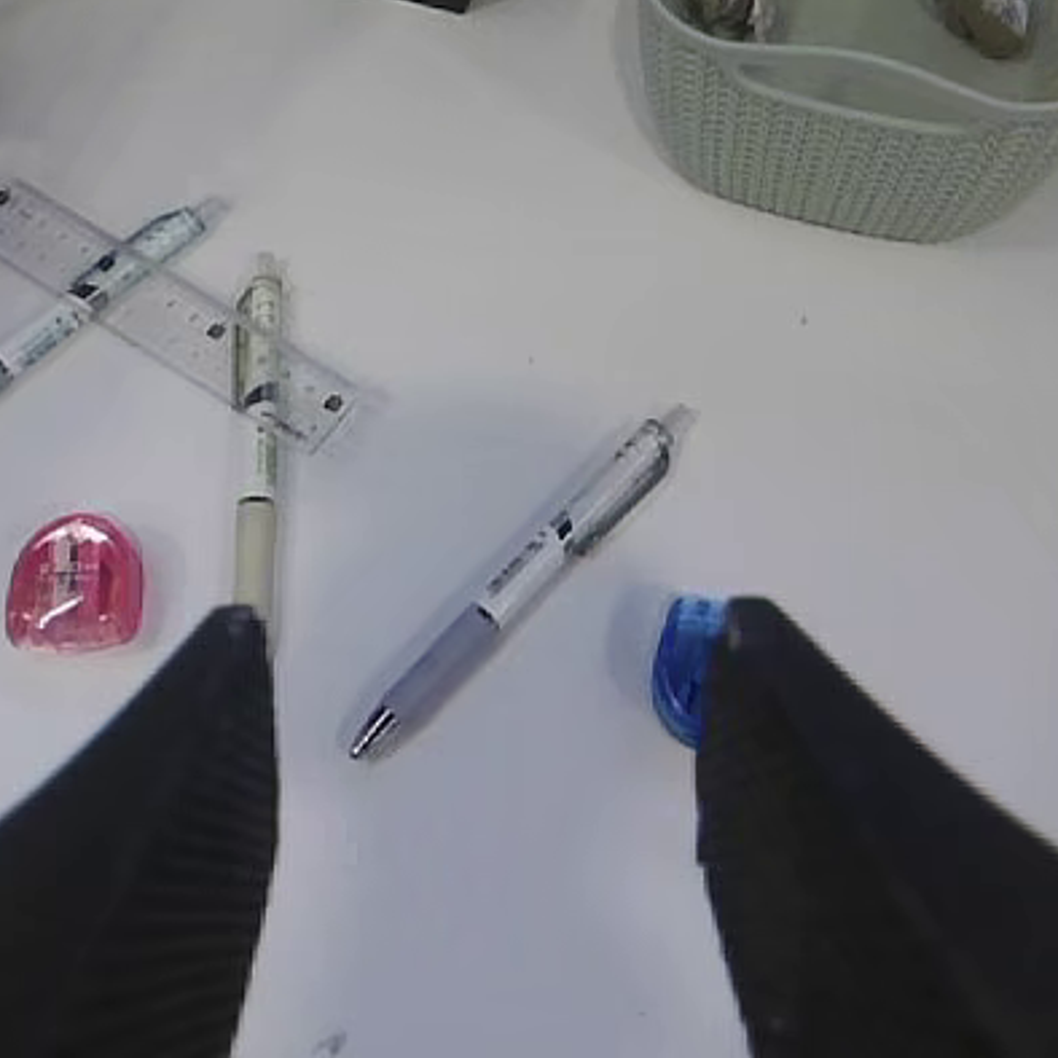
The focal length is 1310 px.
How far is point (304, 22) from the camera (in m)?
0.523
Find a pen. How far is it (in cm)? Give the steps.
Position in the image: (637, 465)
Edges: (355, 756), (691, 413)
Apparent size = √((691 − 355)² + (756 − 413)²) = 480 px
Real size ≈ 15.2 cm
Distance = focal length × real size ÷ apparent size = 1310 × 15.2 ÷ 480 = 41.5 cm
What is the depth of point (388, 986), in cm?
35.6
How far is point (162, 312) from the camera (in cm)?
45.7
